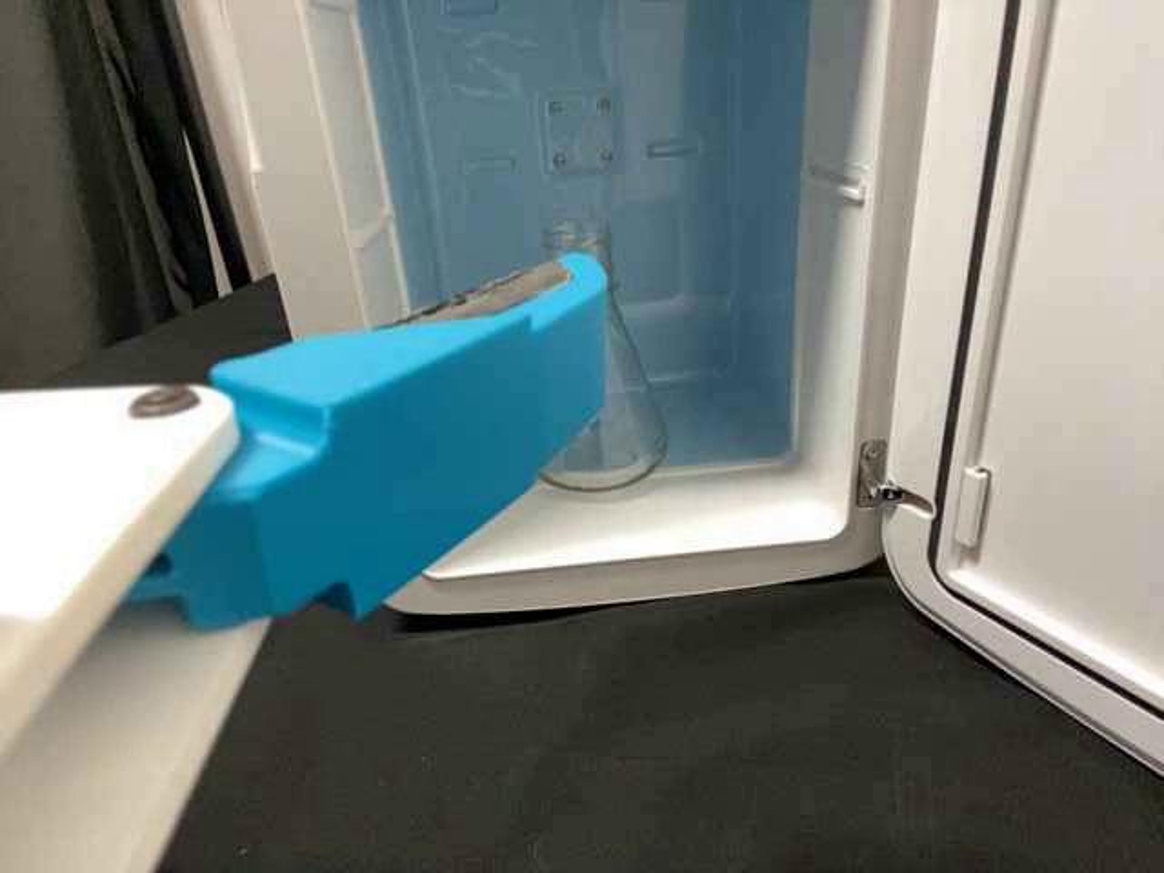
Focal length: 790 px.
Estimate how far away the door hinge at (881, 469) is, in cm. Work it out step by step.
True span ≈ 2.9 cm
Edges: (881, 441), (881, 504)
Apparent span = 504 - 441 = 63 px
Distance = focal length * true span / apparent span = 790 * 2.9 / 63 = 36.4 cm
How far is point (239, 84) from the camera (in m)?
0.299
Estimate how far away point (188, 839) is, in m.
0.303
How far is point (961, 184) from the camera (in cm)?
29.3
